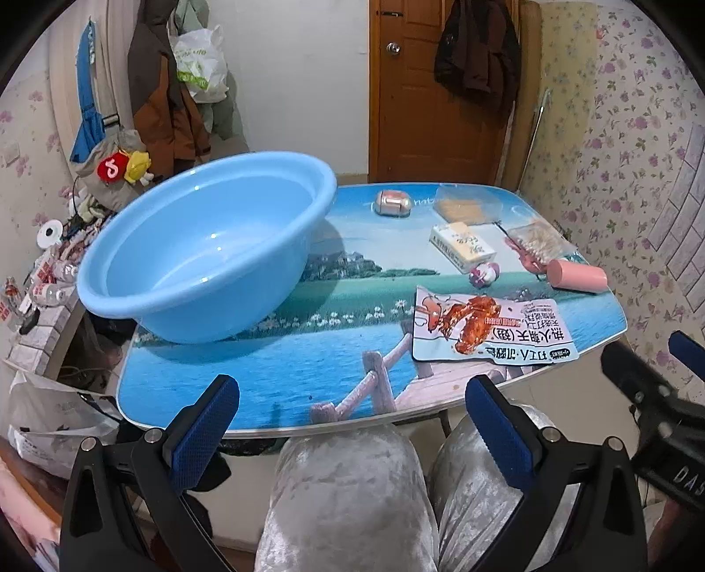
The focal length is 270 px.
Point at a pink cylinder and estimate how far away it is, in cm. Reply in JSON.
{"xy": [577, 274], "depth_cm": 22.0}
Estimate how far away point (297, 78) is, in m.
1.02
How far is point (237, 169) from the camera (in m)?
0.27
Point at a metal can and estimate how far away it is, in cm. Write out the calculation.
Location: (391, 203)
Edges: (374, 201), (412, 205)
Span in pixels = √((412 − 374)² + (205 − 201)²) = 38 px
Physical span ≈ 4.6 cm
Depth = focal length × physical span ÷ span in pixels = 270 × 4.6 ÷ 38 = 32.7 cm
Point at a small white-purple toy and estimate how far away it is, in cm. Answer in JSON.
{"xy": [483, 273], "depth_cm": 22.8}
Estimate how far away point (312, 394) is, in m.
0.17
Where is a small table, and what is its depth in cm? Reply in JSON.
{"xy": [273, 369], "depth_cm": 18.4}
